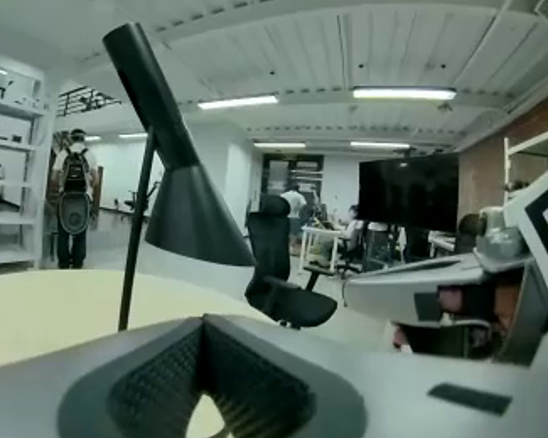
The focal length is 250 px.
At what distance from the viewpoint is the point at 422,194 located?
2.640 meters

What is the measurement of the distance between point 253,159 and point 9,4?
17.002ft

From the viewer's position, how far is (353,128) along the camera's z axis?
5.564m

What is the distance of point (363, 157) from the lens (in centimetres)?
559.2

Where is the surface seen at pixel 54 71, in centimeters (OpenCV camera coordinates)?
(-279.0, -195.9, 220.9)

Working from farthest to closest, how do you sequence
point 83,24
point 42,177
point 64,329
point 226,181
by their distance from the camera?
point 226,181 > point 42,177 > point 83,24 > point 64,329

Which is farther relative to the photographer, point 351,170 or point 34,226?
point 351,170

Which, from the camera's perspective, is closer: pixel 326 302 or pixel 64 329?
pixel 64 329

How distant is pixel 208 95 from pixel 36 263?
3916 millimetres

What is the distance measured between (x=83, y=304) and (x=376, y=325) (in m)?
2.883

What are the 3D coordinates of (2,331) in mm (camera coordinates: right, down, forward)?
(-585, 286, 353)

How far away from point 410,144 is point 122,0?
597.5cm

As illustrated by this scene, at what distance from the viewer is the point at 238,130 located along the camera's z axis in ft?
17.617

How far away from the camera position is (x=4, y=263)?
195.2 centimetres

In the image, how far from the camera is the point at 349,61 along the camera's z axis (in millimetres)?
3000

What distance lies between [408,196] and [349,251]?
1.985 meters

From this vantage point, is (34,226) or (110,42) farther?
(34,226)

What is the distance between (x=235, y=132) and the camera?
529.0cm

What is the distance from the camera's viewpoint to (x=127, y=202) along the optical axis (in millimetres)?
5303

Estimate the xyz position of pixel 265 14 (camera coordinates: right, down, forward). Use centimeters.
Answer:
(2.6, -184.0, 193.1)

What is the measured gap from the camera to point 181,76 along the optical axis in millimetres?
3452

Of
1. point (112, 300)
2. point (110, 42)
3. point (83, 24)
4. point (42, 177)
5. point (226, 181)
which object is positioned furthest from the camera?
point (226, 181)

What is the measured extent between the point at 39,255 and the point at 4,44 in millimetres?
2796
